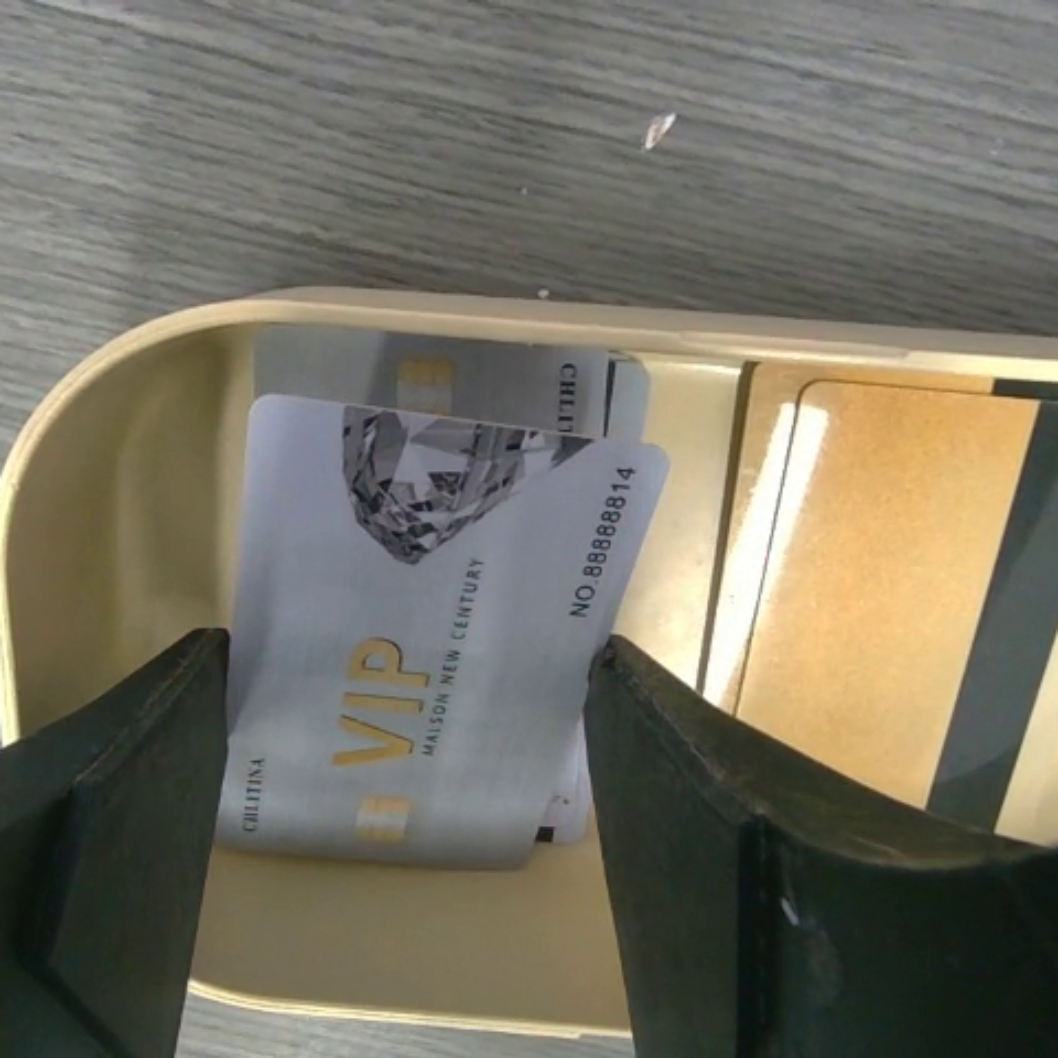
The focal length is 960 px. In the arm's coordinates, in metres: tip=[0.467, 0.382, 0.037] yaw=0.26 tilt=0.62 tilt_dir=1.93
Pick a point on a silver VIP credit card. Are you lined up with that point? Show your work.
Silver VIP credit card: at (448, 640)
Going straight down, the gripper lands at: (403, 656)
Gap right in the picture ~ 0.007 m
Gap up in the picture ~ 0.006 m
Picture right, in the arm's axes = (cos(yaw), sin(yaw)) = (cos(0.26), sin(0.26)) = (0.966, 0.257)
Picture up, in the arm's axes = (-sin(yaw), cos(yaw)) = (-0.257, 0.966)
Move = gap right * picture right + gap up * picture up = 0.007 * (0.966, 0.257) + 0.006 * (-0.257, 0.966) = (0.005, 0.008) m
New position = tip + move = (0.467, 0.382) + (0.005, 0.008) = (0.472, 0.390) m
Length of the move = sqrt(0.005**2 + 0.008**2) = 0.009 m
Lined up (within 0.02 m)? 0.009 < 0.02, so yes
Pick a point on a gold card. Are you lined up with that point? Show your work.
Gold card: at (887, 596)
Going straight down, the gripper lands at: (403, 656)
Gap right in the picture ~ 0.077 m
Gap up in the picture ~ 0.009 m
Picture right, in the arm's axes = (cos(yaw), sin(yaw)) = (cos(0.26), sin(0.26)) = (0.966, 0.257)
Picture up, in the arm's axes = (-sin(yaw), cos(yaw)) = (-0.257, 0.966)
Move = gap right * picture right + gap up * picture up = 0.077 * (0.966, 0.257) + 0.009 * (-0.257, 0.966) = (0.072, 0.028) m
New position = tip + move = (0.467, 0.382) + (0.072, 0.028) = (0.539, 0.410) m
Length of the move = sqrt(0.072**2 + 0.028**2) = 0.077 m
Lined up (within 0.02 m)? 0.077 >= 0.02, so no
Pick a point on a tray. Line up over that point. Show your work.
Tray: at (76, 461)
Going straight down, the gripper lands at: (403, 656)
Gap right in the picture ~ -0.044 m
Gap up in the picture ~ 0.032 m
Picture right, in the arm's axes = (cos(yaw), sin(yaw)) = (cos(0.26), sin(0.26)) = (0.966, 0.257)
Picture up, in the arm's axes = (-sin(yaw), cos(yaw)) = (-0.257, 0.966)
Move = gap right * picture right + gap up * picture up = -0.044 * (0.966, 0.257) + 0.032 * (-0.257, 0.966) = (-0.051, 0.020) m
New position = tip + move = (0.467, 0.382) + (-0.051, 0.020) = (0.416, 0.402) m
Length of the move = sqrt((-0.051)**2 + 0.020**2) = 0.055 m
Lined up before moving (within 0.02 m)? 0.055 >= 0.02, so no
